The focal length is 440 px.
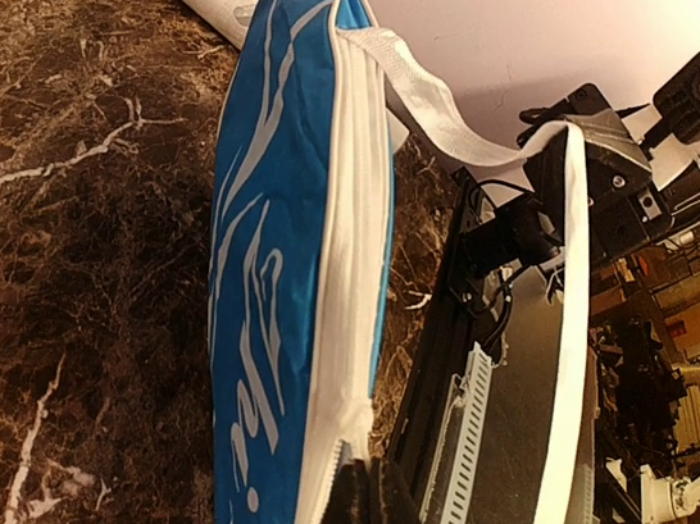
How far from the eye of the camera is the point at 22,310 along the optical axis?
0.658 ft

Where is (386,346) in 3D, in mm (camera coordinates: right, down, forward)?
(34, 79, 406)

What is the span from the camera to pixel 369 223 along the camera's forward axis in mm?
126

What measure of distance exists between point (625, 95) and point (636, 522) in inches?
33.50

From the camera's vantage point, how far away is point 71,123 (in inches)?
10.35

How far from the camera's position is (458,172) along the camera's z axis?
0.736 meters

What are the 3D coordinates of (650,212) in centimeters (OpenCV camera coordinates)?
(17.2, -2.7, 21.1)

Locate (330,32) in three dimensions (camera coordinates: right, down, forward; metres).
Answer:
(-0.007, -0.080, 0.139)

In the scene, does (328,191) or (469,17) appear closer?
(328,191)

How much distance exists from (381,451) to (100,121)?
1.130ft

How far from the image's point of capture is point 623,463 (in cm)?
73.5

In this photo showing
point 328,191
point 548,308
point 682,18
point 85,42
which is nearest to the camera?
point 328,191

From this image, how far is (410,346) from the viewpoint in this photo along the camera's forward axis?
0.431 meters

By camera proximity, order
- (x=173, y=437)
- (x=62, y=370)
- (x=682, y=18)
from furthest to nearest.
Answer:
(x=682, y=18) → (x=173, y=437) → (x=62, y=370)

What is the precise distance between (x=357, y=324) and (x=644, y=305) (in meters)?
4.220

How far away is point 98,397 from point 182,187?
0.169 metres

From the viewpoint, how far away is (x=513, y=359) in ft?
1.884

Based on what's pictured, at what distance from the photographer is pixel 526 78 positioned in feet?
2.038

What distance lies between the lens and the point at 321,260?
12.4cm

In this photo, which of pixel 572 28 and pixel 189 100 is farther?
pixel 572 28

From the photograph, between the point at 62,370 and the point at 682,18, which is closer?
the point at 62,370

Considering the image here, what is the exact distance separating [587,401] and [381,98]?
2.636ft

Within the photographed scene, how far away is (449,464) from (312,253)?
35.2 cm
